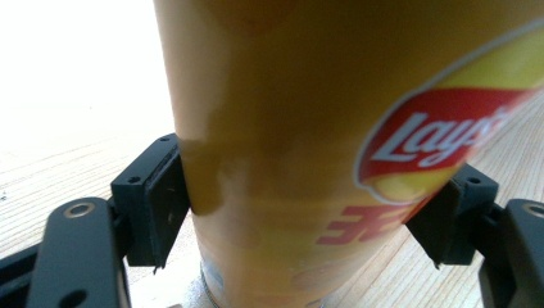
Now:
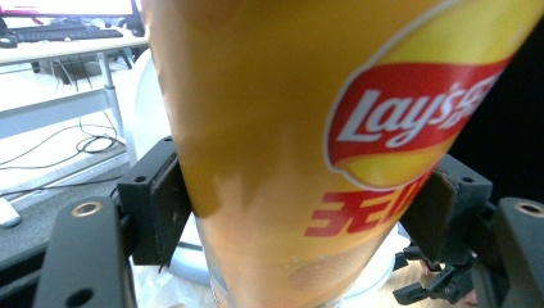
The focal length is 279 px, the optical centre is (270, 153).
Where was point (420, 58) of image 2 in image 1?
moved
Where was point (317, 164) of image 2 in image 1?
moved
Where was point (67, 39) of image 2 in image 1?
out of view
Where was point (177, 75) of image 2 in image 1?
moved
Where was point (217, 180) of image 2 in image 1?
moved
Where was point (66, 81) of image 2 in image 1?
out of view
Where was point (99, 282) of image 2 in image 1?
on the gripper
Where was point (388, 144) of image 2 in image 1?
moved
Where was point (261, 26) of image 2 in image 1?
moved
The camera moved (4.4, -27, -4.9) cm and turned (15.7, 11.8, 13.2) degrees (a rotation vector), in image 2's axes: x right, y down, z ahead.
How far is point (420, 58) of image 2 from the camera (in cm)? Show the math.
Same point in image 1: it moved, so can't triangulate
Estimated depth ≈ 4.1 cm
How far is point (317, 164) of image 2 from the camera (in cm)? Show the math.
Same point in image 1: it moved, so can't triangulate
Estimated depth ≈ 5.3 cm
